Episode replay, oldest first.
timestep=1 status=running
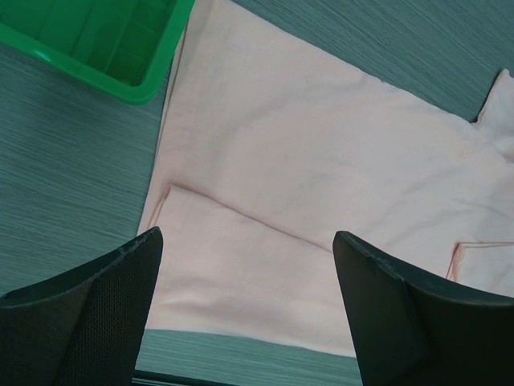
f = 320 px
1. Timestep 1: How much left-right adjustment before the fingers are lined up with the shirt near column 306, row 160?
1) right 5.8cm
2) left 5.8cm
1
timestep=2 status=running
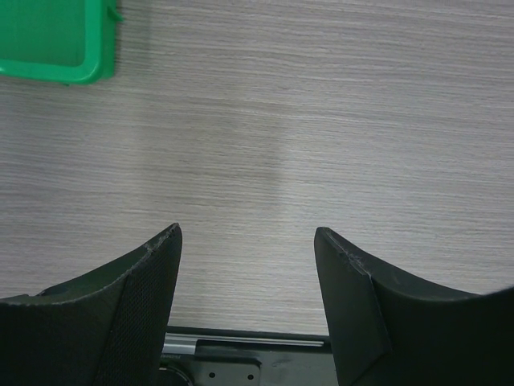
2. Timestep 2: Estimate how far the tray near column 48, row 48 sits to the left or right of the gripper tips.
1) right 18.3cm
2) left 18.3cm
2
